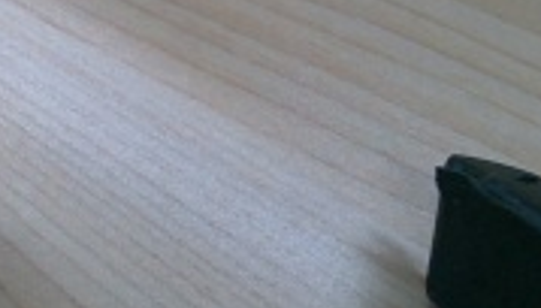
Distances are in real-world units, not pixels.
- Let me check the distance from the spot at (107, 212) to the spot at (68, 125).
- Approximately 19 millimeters.
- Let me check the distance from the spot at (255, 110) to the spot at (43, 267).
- Approximately 48 millimeters.
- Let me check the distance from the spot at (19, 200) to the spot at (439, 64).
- Approximately 83 millimeters.
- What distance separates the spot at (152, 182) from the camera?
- 112 millimeters or so.
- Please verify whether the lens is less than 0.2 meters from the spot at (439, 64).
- Yes.
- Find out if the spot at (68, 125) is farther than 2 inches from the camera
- Yes.
